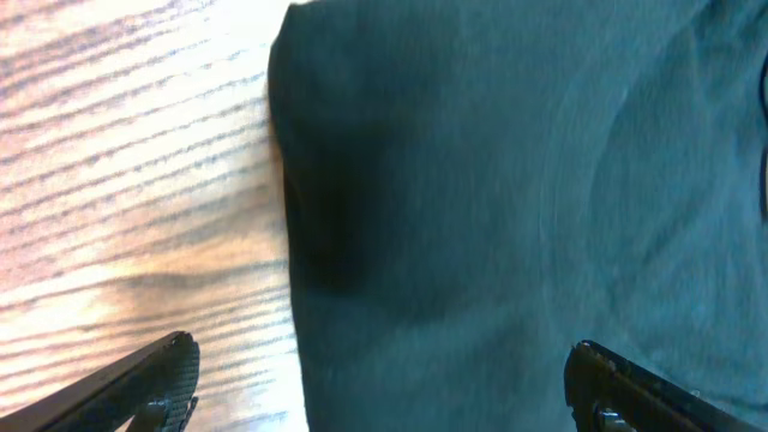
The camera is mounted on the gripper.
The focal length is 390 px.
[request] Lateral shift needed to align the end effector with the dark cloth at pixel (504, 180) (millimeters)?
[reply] The side offset from the fingertips to the dark cloth at pixel (504, 180) works out to 46mm to the right.
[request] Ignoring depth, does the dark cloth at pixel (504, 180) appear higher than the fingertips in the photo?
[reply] Yes.
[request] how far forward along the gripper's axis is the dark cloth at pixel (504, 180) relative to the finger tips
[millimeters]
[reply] Looking down the gripper's axis, the fingertips are behind the dark cloth at pixel (504, 180) by 67mm.
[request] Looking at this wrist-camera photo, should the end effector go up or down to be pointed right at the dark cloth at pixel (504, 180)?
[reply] From the wrist cam's viewpoint, getting the tool on the dark cloth at pixel (504, 180) means going up.
